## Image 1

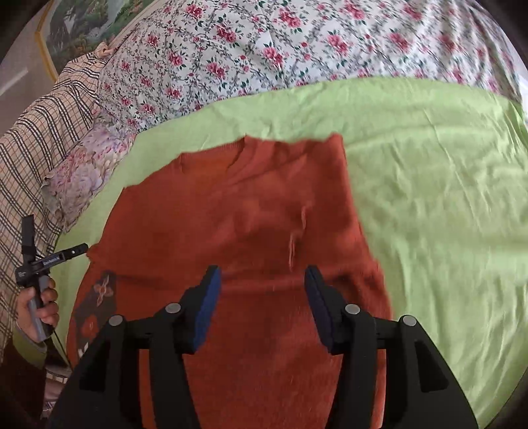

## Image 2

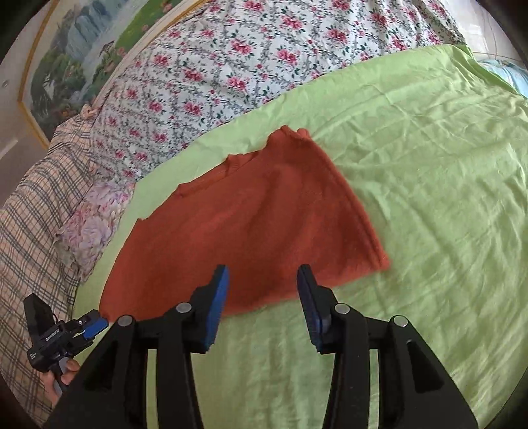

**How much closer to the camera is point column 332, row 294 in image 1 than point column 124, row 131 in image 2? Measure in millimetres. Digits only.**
448

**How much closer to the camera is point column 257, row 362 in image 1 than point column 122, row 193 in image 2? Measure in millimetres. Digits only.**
549

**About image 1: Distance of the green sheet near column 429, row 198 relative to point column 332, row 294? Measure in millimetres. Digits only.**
175

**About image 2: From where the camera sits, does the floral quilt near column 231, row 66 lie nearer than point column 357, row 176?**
No.

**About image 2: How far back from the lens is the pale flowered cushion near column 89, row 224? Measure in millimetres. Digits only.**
571

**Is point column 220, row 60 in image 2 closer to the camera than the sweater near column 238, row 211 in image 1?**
No.

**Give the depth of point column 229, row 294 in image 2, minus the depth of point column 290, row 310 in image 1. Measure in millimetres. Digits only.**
47

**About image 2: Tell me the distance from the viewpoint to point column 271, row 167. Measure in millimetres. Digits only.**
315

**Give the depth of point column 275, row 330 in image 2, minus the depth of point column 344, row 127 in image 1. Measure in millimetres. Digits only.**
-137

